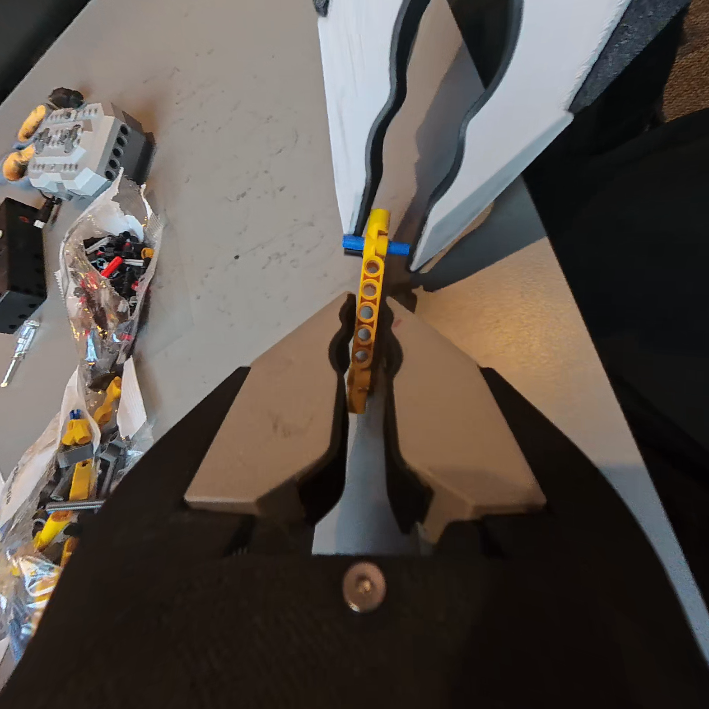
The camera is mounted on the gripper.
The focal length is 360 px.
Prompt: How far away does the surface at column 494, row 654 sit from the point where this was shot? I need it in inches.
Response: 1.8 in

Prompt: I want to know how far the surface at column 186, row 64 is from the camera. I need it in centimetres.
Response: 25.9 cm

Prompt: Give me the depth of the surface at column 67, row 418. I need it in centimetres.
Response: 20.8 cm

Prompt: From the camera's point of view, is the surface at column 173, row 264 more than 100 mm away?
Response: yes

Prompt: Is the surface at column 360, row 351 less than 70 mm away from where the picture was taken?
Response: no

